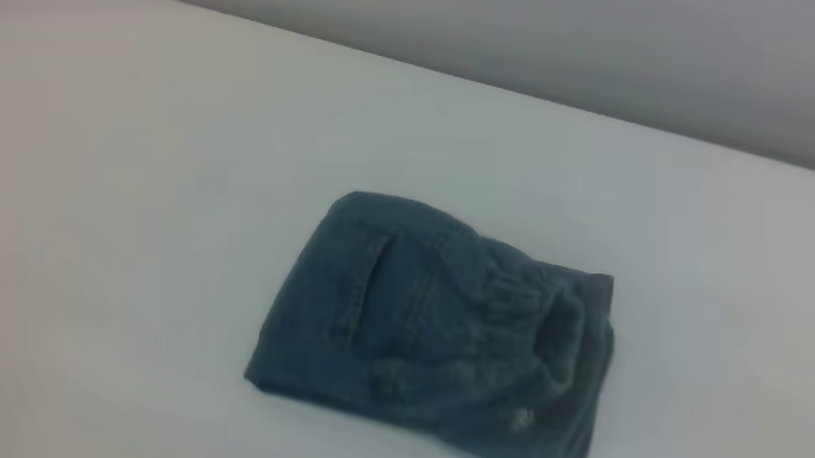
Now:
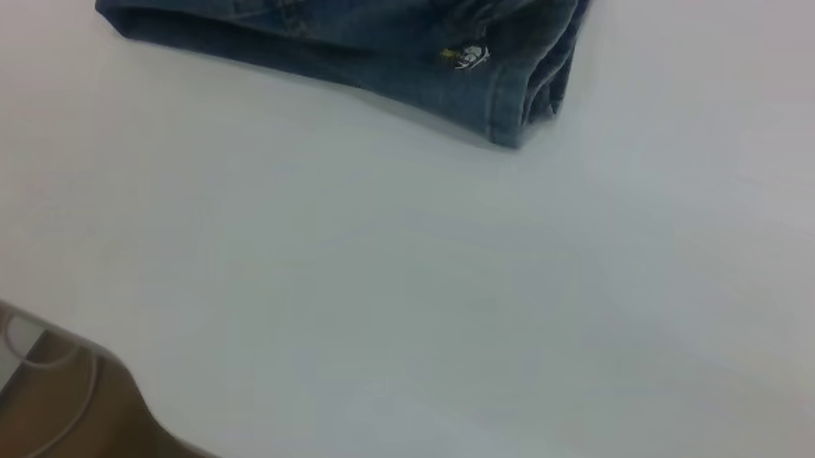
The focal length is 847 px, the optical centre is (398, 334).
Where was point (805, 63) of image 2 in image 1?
[775, 422]
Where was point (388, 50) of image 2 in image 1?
[460, 422]
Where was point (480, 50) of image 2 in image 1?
[527, 412]
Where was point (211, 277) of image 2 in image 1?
out of view
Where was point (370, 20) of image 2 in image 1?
[448, 406]
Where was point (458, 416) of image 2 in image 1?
out of view
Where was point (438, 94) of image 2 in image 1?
[498, 453]
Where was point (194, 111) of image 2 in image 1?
[315, 455]
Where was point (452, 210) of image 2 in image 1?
out of view
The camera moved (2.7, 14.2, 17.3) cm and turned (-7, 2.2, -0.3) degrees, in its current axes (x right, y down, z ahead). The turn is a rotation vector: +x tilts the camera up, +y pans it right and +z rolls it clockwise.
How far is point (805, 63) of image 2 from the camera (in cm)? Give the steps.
In image 1: (775, 422)
Lens distortion: small
Without the rotation = (775, 422) rotated by (7, -2.2, 0.3) degrees = (735, 319)
Disparity in y = 319 − 63 = 256 px
Pixels from centre = 319 − 334 = -15 px
Depth = (focal length × move down − pixels from centre × move ahead) / disparity = (847 × 14.2 − (-15) × 17.3) / 256 = (12027.4 − (-259.5)) / 256 = 12286.9 / 256 = 48.0 cm
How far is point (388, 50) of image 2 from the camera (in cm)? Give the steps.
In image 1: (460, 422)
Lens distortion: small
Without the rotation = (460, 422) rotated by (7, -2.2, 0.3) degrees = (427, 318)
Disparity in y = 318 − 50 = 268 px
Pixels from centre = 318 − 334 = -16 px
Depth = (focal length × move down − pixels from centre × move ahead) / disparity = (847 × 14.2 − (-16) × 17.3) / 268 = (12027.4 − (-276.8)) / 268 = 12304.2 / 268 = 45.9 cm
